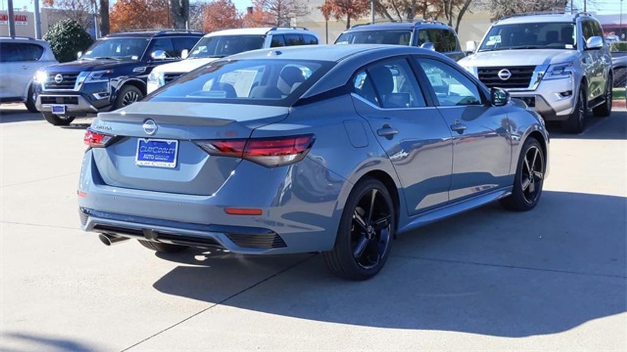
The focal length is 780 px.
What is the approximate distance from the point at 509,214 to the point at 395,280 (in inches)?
96.3

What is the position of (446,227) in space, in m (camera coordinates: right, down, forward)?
(1.22, 0.47, 7.18)

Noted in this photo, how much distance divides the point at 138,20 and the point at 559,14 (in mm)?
41277

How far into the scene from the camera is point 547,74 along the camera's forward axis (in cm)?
1284

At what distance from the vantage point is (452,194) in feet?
21.3

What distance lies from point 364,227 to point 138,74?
11.5 metres

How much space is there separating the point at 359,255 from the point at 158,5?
48.9 m

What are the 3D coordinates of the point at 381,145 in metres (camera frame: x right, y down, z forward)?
(0.49, -0.22, 5.59)

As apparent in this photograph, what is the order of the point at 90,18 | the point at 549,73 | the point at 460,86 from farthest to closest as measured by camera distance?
the point at 90,18, the point at 549,73, the point at 460,86

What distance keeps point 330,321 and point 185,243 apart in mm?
1057

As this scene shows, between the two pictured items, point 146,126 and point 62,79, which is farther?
point 62,79

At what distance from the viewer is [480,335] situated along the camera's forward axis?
15.0 ft

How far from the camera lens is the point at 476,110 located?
6.92 m

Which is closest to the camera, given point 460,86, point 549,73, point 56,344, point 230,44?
point 56,344

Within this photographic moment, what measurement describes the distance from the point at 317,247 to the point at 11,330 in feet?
6.44

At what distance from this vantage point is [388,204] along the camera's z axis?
571 centimetres

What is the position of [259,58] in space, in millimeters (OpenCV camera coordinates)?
(-423, -930, 6188)

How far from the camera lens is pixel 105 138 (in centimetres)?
539

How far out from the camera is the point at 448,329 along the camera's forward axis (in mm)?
4688

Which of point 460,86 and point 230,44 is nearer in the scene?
point 460,86

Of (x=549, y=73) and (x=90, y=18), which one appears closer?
(x=549, y=73)

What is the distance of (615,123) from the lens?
15359mm

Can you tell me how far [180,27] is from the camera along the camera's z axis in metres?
26.3
